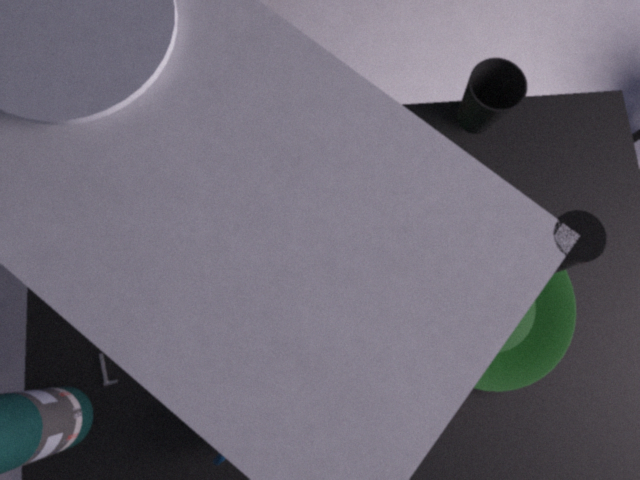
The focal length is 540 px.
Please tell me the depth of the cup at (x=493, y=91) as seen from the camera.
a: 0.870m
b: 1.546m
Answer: a: 0.870m
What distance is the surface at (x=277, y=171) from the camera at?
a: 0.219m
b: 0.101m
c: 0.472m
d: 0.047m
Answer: a: 0.219m
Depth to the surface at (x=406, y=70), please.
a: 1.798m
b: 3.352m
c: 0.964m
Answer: a: 1.798m
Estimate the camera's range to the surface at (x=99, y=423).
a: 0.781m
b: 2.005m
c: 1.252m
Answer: a: 0.781m
